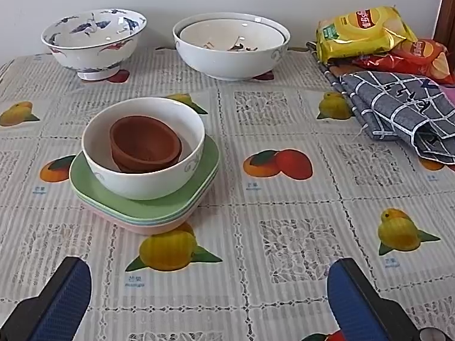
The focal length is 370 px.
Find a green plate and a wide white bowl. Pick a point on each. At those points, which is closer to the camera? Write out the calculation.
Green plate: pixel (140, 213), depth: about 33.4 cm
Wide white bowl: pixel (230, 31), depth: about 65.8 cm
Compare the depths: 33.4 < 65.8
Answer: green plate
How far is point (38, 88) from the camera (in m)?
0.568
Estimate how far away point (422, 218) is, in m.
0.376
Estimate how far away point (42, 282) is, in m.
0.305
